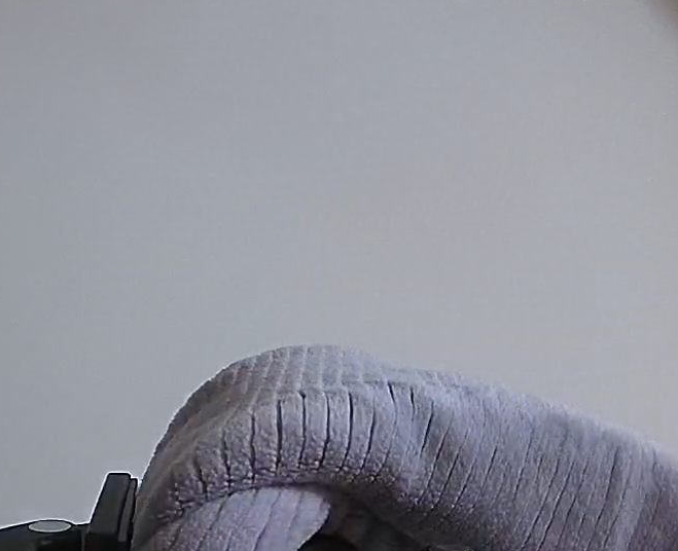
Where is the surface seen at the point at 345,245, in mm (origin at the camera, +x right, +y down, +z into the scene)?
(6, -27, 694)

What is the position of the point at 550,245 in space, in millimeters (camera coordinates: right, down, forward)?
(241, -35, 845)

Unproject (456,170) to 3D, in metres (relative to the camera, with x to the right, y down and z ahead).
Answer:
(0.124, -0.109, 0.792)

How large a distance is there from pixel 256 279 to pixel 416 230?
184 mm

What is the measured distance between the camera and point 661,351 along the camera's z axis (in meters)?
0.922

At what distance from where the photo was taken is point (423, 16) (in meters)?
0.830

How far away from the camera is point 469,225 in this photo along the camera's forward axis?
782 mm

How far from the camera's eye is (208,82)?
0.659m

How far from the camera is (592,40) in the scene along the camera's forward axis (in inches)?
39.68

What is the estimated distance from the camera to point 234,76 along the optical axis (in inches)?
26.57

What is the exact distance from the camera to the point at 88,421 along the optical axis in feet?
1.753

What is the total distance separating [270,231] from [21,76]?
0.808ft

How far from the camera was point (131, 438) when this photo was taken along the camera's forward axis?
0.550 meters

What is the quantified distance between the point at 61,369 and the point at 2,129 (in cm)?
19.6

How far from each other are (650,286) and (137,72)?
2.230ft

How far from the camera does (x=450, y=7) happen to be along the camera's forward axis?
2.824 ft

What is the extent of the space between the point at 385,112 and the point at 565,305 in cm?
29.3

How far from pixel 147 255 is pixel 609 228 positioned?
0.589m

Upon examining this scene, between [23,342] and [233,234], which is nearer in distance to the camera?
[23,342]
